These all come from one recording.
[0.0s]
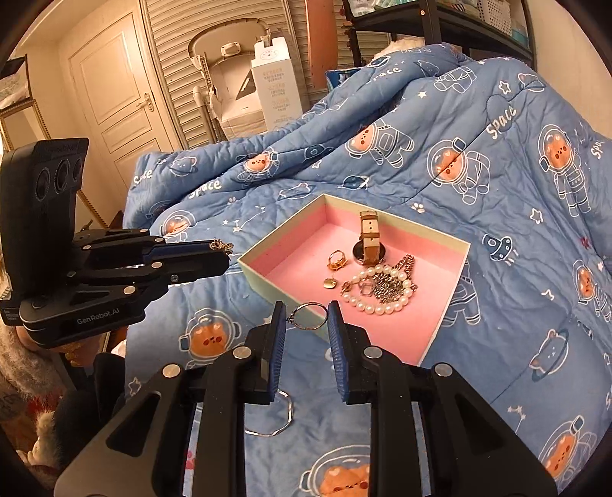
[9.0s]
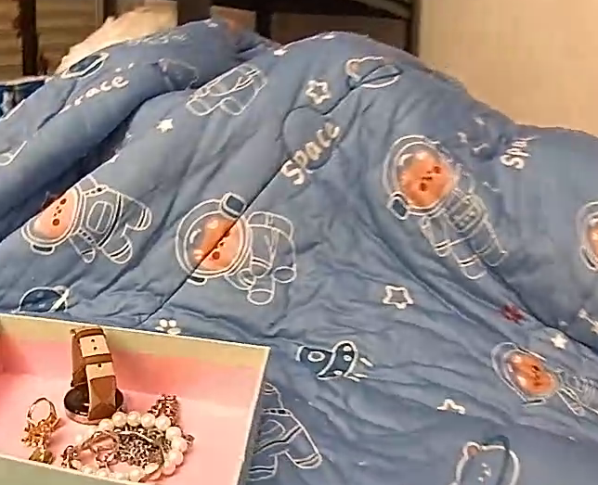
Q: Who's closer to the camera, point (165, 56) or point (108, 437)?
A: point (108, 437)
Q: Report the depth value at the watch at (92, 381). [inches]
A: 12.3 inches
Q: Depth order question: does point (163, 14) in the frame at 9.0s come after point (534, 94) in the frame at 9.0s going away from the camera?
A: no
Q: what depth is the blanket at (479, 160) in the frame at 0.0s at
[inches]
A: 10.0 inches
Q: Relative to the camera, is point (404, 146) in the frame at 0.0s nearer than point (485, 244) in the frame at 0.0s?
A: no
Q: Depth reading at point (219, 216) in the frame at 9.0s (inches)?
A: 19.2 inches
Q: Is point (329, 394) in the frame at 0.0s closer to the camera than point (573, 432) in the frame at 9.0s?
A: yes
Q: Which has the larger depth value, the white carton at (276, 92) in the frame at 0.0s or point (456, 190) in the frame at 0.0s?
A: the white carton at (276, 92) in the frame at 0.0s
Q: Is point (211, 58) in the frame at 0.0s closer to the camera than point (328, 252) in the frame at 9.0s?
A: no
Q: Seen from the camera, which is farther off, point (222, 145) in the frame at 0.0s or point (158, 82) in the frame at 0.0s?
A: point (158, 82) in the frame at 0.0s
